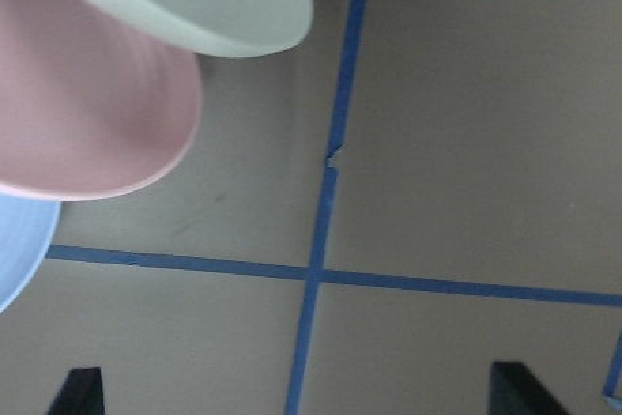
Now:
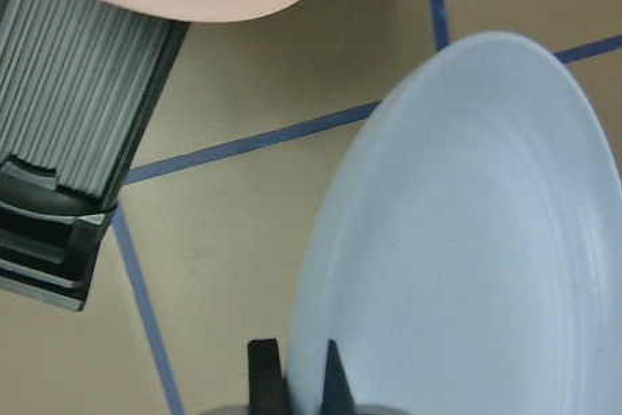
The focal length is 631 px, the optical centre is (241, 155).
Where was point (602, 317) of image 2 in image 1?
out of view
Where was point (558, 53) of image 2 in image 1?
[428, 279]
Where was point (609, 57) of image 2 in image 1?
[475, 299]
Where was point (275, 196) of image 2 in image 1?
[109, 316]
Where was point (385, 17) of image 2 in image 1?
[272, 189]
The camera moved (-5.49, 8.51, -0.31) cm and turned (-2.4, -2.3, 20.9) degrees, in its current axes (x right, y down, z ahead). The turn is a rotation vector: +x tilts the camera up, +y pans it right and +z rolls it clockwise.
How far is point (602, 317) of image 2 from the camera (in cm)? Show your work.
Same point in image 1: out of view, so can't triangulate
Estimated depth ≈ 25.6 cm
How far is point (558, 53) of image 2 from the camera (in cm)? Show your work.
Same point in image 1: (428, 279)
Lens distortion: small
Without the rotation = (428, 279) rotated by (2.4, 2.3, -20.9) degrees = (482, 174)
Disparity in y = 174 - 53 = 121 px
Pixels from centre = 174 - 155 = 19 px
Depth = (focal length * move down - pixels from centre * move ahead) / disparity = (631 * 8.51 - 19 * (-0.31)) / 121 = (5369.81 - (-5.89)) / 121 = 5375.7 / 121 = 44.4 cm
